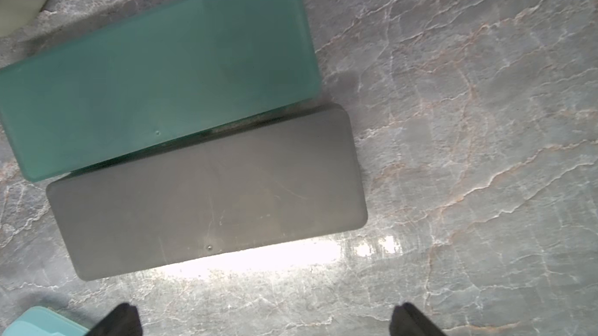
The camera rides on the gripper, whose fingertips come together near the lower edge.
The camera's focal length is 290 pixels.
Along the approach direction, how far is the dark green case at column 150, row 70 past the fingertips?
100 millimeters
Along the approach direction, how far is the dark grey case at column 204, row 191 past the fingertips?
82 millimeters
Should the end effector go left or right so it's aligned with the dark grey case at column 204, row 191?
left
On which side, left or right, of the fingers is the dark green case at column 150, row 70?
left
